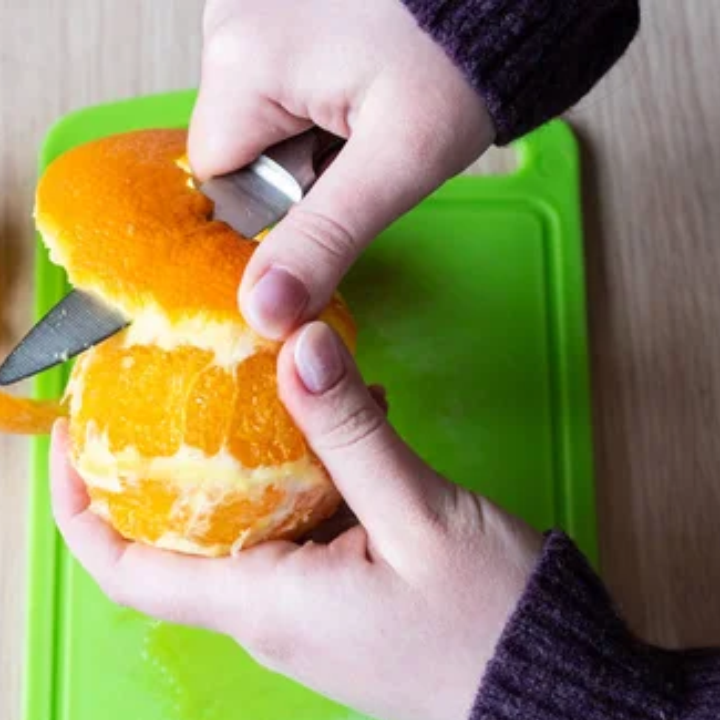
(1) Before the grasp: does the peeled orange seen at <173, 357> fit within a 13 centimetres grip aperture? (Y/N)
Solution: Y.
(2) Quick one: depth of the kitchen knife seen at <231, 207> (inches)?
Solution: 17.9
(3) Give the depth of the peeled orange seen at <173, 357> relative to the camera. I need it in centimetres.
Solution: 43.9
